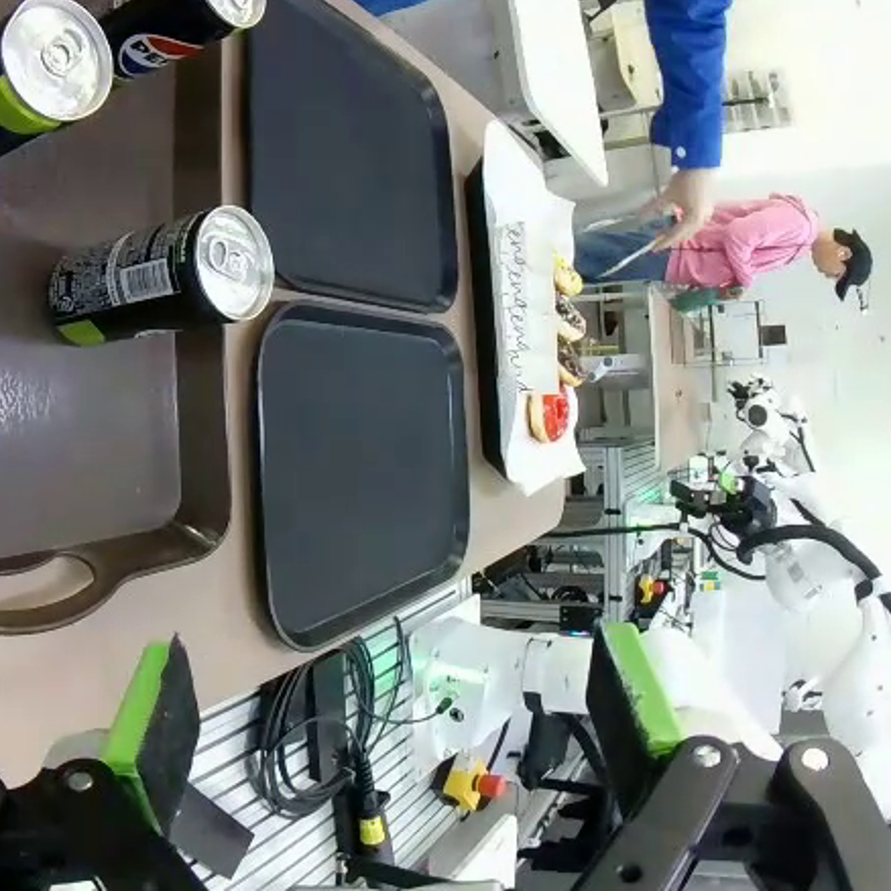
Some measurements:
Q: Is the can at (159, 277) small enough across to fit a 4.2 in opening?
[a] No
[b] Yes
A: b
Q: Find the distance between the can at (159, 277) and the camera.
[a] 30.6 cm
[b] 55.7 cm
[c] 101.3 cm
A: a
